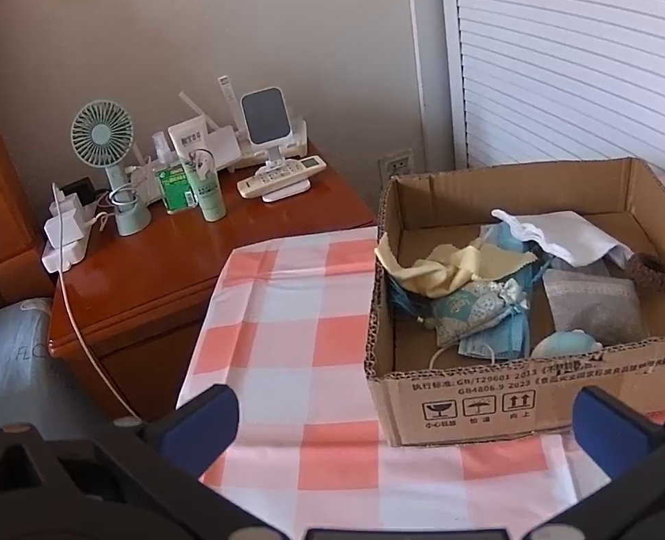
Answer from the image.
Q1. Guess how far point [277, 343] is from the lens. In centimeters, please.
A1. ~44.1 centimeters

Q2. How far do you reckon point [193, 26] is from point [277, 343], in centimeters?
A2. ~67.8 centimeters

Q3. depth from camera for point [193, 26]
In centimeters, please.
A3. ~84.1 centimeters

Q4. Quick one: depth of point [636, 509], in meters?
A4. ~0.059 meters

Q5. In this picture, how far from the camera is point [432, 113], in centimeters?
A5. ~107.3 centimeters

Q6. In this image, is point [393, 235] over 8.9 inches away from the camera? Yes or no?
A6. Yes

